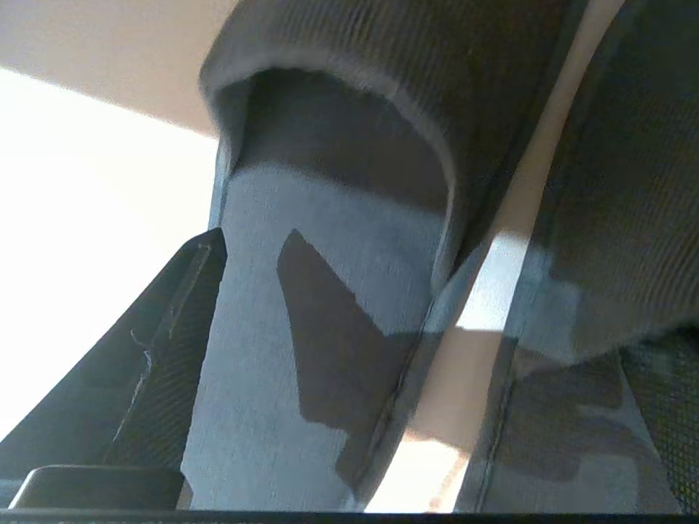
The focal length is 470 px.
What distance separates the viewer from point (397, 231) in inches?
5.84

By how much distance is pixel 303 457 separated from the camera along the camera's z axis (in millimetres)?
142

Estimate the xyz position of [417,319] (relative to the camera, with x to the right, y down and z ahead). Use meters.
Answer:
(0.021, 0.018, 0.144)

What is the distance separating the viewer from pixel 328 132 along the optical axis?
15.2 cm

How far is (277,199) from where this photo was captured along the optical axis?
0.157 m

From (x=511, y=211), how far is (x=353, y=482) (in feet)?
0.311

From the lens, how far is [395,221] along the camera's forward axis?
148mm

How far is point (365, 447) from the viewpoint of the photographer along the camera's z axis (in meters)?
0.141

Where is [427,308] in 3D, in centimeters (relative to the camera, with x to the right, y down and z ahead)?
(2.5, 1.5, 14.6)

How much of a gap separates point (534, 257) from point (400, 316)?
1.73 inches

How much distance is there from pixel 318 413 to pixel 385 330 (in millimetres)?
32

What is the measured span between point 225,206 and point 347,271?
0.048 meters

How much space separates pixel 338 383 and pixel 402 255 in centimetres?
4.4

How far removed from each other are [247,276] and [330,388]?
0.044 meters

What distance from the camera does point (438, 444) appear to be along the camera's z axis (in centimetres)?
14.7

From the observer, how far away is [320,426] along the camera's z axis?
142 mm

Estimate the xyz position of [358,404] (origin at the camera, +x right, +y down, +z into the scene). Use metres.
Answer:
(0.003, 0.043, 0.141)

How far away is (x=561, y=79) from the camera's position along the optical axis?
0.137 m
